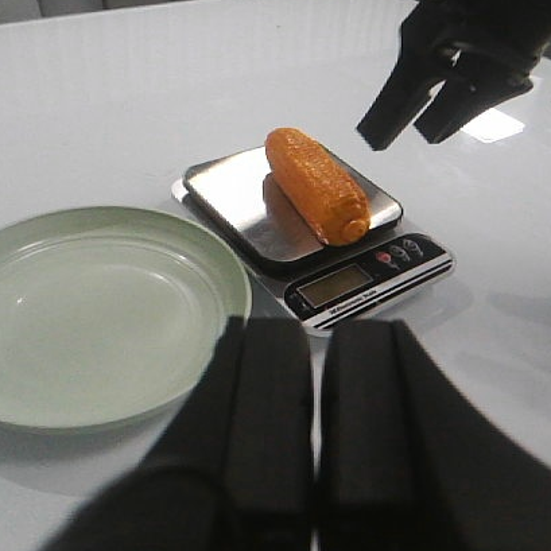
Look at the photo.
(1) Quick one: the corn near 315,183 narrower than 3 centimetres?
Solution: nope
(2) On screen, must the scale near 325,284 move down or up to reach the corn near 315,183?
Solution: up
